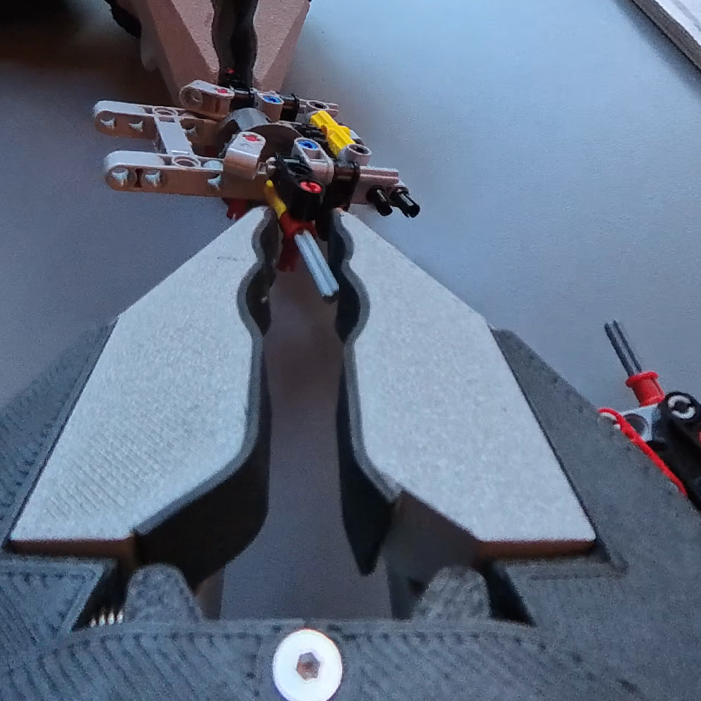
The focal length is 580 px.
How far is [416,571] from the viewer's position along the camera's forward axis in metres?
0.077

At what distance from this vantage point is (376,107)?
22.2cm

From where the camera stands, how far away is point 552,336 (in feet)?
0.569

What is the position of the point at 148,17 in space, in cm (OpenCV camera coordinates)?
(-6.6, -10.8, 16.8)

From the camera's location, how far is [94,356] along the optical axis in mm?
87

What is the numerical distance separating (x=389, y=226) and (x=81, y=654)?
16.7cm

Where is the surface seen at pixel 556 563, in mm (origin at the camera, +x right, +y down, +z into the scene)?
(22, 22, 69)

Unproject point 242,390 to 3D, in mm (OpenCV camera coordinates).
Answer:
(-16, 5, 84)

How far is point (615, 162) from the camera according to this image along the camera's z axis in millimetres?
192

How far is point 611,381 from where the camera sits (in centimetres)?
16.6

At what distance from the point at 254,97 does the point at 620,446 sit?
0.147 meters

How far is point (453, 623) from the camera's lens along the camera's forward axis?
58mm

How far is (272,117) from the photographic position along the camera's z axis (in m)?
0.171

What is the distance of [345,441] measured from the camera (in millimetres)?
82
